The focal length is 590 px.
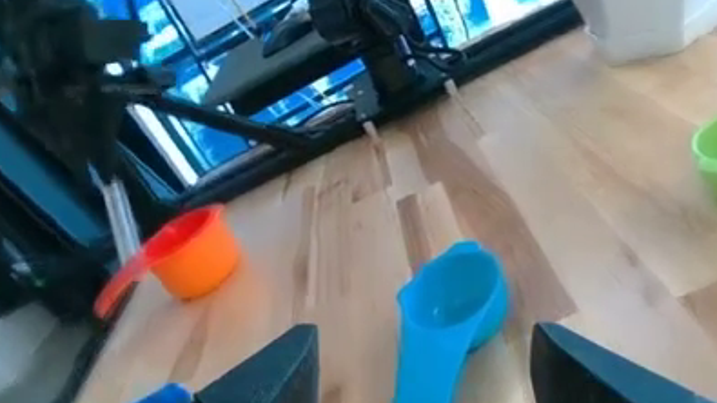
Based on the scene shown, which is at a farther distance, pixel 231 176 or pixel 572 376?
pixel 231 176

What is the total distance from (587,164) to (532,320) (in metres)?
0.161

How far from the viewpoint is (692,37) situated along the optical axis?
0.512m

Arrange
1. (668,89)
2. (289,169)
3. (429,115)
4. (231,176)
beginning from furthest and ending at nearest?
(231,176), (289,169), (429,115), (668,89)

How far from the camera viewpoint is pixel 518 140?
1.700 ft

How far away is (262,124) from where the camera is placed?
73.5cm

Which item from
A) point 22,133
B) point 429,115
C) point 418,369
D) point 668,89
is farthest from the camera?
point 22,133

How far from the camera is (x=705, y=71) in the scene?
465 mm

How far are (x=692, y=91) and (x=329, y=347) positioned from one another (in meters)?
0.334

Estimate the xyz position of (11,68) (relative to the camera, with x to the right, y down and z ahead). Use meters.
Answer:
(-0.260, -0.099, 0.457)

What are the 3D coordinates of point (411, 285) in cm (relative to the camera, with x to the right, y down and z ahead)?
(3.2, 5.1, 35.0)

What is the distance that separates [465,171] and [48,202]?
2452 mm

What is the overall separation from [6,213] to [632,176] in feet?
8.661

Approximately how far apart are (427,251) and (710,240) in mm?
189

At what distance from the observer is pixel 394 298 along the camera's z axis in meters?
0.403

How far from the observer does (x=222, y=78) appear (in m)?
1.257

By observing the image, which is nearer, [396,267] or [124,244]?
[396,267]

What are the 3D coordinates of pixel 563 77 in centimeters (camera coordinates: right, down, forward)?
(20.5, -12.3, 59.2)

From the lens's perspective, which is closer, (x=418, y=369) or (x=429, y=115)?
(x=418, y=369)

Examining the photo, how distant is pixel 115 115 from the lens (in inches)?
20.14

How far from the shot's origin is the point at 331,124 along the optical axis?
29.48 inches

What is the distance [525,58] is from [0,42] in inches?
20.60

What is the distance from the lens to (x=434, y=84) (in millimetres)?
704
